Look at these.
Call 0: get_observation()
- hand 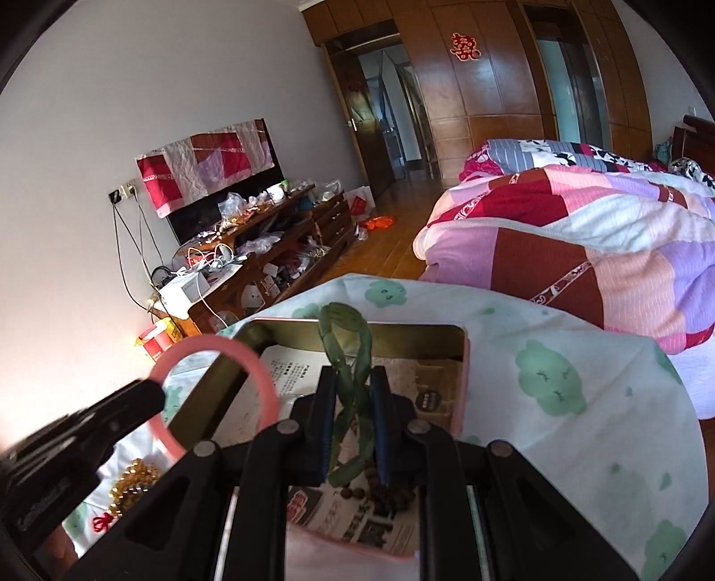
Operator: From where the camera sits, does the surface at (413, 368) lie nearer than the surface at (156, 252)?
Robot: yes
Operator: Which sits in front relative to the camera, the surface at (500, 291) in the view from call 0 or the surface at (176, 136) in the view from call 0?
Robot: the surface at (500, 291) in the view from call 0
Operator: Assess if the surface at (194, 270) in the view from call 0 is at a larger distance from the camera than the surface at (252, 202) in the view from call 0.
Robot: no
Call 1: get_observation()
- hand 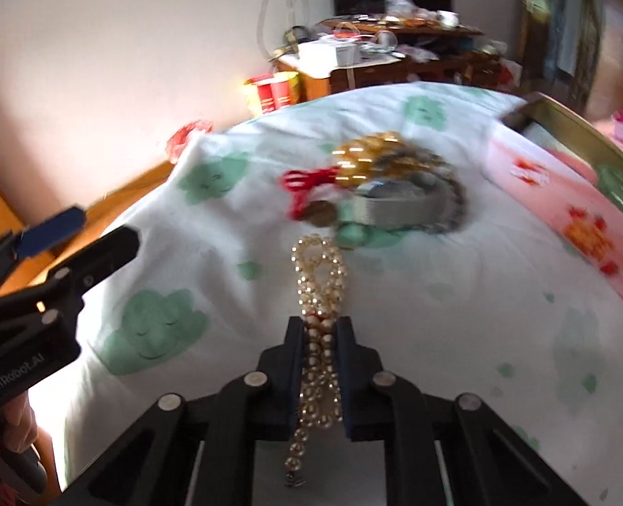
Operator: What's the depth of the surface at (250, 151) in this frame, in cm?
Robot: about 20.3 centimeters
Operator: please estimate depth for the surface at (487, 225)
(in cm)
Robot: about 14.9 centimeters
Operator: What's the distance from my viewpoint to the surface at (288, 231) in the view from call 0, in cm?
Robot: about 153.9 centimeters
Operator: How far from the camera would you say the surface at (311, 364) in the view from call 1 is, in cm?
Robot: about 10.5 centimeters
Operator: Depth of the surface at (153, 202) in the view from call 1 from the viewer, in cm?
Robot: about 17.1 centimeters
